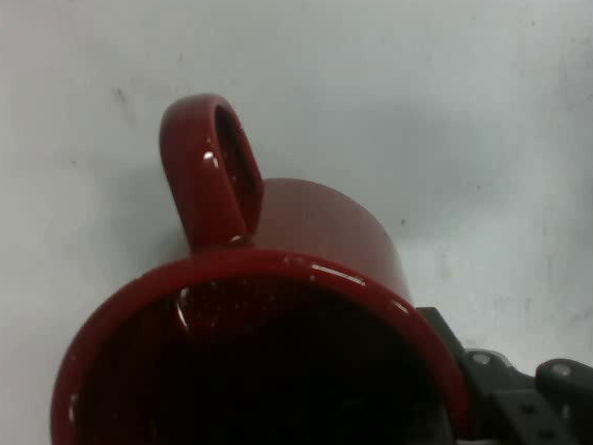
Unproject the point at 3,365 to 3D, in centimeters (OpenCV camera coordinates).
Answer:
(-12.5, 6.1, 27.2)

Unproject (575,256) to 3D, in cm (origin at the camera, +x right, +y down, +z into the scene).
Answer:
(10.5, 1.3, 23.5)

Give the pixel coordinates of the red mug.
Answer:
(259,371)

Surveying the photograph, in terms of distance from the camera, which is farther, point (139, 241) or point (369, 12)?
point (139, 241)

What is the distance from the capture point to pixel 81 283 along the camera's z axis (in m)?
0.261

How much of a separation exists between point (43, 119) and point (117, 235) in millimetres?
53

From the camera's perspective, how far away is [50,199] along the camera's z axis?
0.838ft

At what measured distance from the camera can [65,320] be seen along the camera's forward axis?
0.870 feet

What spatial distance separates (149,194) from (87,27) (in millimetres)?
66

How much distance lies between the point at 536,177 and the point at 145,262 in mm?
155

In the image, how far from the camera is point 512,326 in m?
0.243

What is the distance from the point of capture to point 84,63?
243 millimetres

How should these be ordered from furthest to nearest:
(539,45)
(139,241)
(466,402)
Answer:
(139,241) > (539,45) > (466,402)

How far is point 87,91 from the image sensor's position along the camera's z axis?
245 mm

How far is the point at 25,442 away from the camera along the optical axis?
27.8cm

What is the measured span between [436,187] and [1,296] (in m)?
0.184

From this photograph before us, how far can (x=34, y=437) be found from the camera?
0.910 feet
